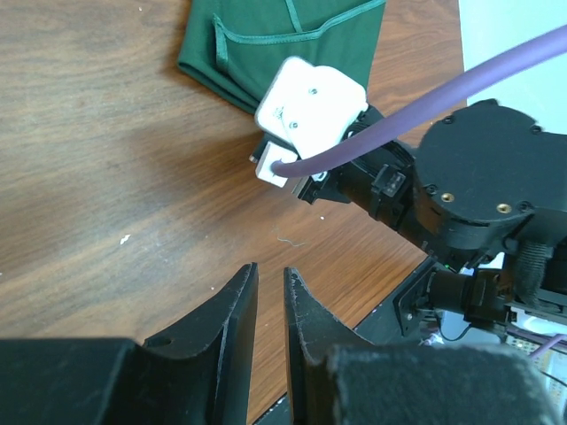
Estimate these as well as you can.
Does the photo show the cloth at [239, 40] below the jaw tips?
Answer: No.
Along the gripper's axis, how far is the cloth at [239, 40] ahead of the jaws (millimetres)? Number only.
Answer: 234
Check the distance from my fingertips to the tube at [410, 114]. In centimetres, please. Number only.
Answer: 8
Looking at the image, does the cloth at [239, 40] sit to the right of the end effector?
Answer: No.
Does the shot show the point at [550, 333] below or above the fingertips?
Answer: Below.
